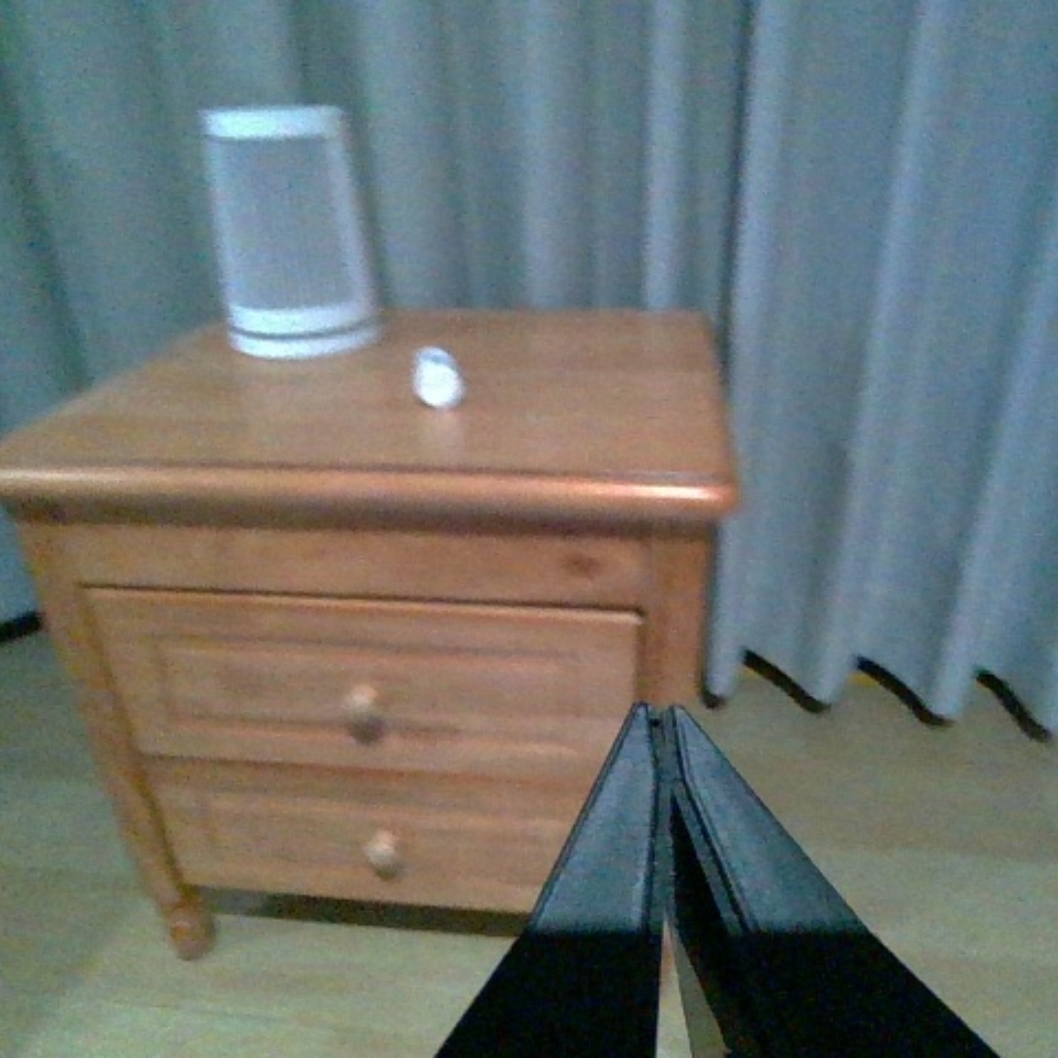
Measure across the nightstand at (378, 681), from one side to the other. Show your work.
True size ≈ 45.0 cm
Opposite edges: (335, 355), (407, 902)
Size in the image = √((407 - 335)² + (902 - 355)²) = 552 px
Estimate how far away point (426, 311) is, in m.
0.843
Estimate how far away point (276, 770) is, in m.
0.656
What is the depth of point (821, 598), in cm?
101.4
